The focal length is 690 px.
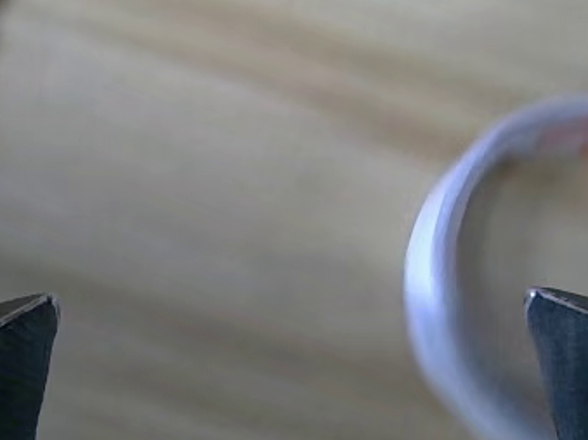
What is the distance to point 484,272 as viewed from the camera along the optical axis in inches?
6.64

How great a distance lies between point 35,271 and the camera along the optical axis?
14.9cm

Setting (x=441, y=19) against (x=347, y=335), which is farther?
(x=441, y=19)

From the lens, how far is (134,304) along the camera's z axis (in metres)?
0.15

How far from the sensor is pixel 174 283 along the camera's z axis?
0.16 m

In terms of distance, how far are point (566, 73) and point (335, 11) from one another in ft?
0.20

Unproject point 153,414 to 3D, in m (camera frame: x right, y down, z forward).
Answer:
(-0.031, 0.043, 0.147)

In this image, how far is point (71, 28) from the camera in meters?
0.17

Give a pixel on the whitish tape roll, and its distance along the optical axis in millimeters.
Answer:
[429, 269], 163 millimeters

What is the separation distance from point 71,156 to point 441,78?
95mm

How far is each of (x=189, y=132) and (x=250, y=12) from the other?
3.7cm

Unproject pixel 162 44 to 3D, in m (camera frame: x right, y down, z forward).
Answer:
(-0.033, -0.044, 0.172)

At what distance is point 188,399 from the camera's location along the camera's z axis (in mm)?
149

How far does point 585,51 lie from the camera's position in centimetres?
19.2

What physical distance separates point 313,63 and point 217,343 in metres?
0.07

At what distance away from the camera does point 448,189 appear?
0.17m

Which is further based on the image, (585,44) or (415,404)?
(585,44)

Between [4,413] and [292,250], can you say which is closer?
[4,413]
